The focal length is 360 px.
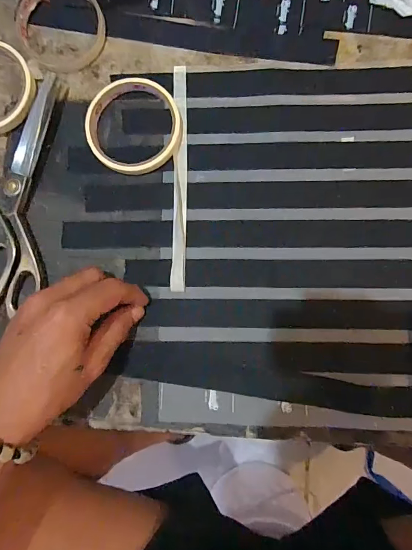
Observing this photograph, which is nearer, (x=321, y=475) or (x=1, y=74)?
(x=1, y=74)

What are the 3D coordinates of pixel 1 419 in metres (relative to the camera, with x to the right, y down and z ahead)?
(-0.132, 0.093, 0.241)

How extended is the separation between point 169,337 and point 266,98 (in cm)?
24.3

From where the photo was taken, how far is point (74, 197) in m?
0.341

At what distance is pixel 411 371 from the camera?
31.4 centimetres

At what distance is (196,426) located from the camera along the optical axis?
32.4cm

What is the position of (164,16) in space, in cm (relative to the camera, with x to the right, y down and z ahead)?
(-4.1, -25.2, 34.3)

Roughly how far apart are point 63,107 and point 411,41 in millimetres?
335

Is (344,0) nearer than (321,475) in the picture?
Yes

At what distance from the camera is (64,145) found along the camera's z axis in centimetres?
34.1

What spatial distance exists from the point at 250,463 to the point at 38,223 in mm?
587

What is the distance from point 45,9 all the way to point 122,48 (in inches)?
3.36

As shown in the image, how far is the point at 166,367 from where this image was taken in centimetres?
32.8

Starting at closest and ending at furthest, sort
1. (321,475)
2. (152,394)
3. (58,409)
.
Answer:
(58,409) < (152,394) < (321,475)

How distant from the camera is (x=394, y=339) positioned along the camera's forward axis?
0.321 m

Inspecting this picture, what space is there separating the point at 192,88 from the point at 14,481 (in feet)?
1.301

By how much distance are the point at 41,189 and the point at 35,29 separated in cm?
16.0

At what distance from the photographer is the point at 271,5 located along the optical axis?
33.5 cm

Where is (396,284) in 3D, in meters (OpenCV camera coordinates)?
(0.174, 0.007, 0.328)

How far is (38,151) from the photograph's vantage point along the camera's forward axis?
33.7 centimetres

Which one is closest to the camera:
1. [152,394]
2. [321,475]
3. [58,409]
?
[58,409]

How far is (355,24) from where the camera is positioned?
1.083 feet

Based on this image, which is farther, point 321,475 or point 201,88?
point 321,475
